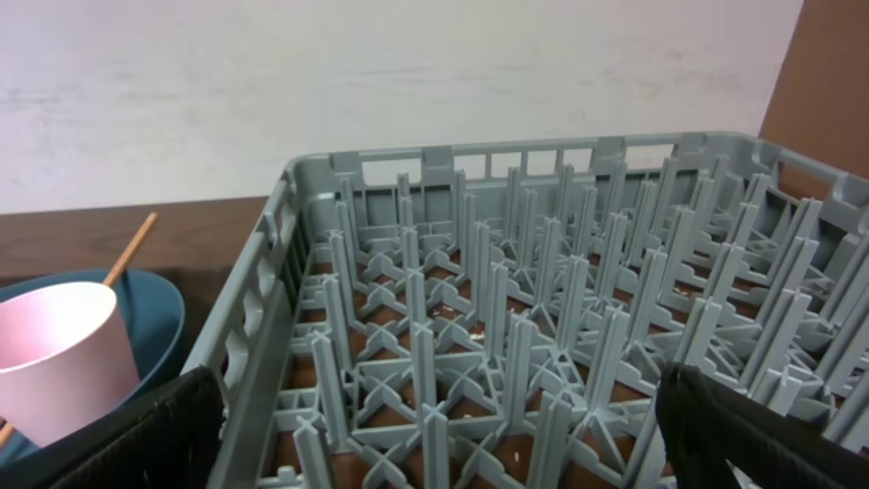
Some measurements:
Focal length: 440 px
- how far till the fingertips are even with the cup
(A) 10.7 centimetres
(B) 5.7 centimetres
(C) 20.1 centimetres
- A
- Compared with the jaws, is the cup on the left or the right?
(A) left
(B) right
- A
